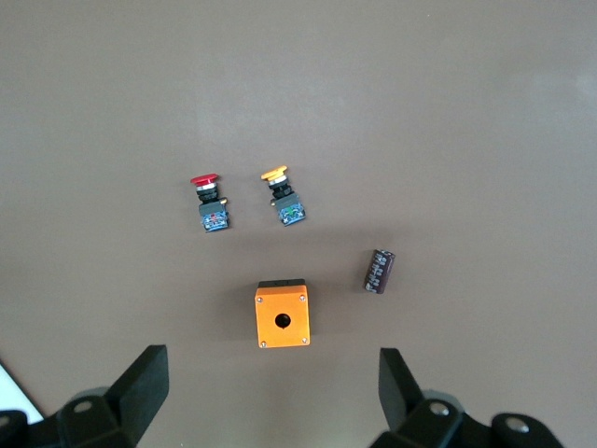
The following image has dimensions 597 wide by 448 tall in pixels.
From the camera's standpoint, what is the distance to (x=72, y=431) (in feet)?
0.32

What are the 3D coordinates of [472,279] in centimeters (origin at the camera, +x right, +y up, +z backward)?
(27.1, -8.5, -56.7)

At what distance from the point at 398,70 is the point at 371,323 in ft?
1.25

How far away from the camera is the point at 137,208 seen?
0.53m

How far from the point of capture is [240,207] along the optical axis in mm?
534

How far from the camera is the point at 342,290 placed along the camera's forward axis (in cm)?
56.3

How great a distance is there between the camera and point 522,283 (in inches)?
22.47

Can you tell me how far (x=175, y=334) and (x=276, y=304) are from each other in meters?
0.19

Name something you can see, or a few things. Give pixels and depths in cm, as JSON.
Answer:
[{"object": "yellow-capped button", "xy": [283, 198], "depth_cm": 50.6}, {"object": "red-capped button", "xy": [211, 201], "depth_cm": 50.8}, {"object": "orange box", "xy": [281, 315], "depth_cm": 51.7}, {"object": "dark cylinder", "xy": [378, 271], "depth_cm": 53.5}]

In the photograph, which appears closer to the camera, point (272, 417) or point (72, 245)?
point (72, 245)

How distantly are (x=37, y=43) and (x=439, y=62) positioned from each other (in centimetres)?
55.4

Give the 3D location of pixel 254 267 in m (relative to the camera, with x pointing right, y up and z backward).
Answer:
(-0.071, -0.064, -0.551)

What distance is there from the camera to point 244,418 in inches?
23.46

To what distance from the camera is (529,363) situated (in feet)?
1.96

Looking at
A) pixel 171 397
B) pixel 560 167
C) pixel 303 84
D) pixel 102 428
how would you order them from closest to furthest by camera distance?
pixel 102 428 → pixel 303 84 → pixel 560 167 → pixel 171 397

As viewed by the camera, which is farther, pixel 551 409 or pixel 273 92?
pixel 551 409

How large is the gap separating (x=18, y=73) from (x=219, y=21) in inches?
11.23

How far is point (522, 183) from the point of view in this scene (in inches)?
21.36
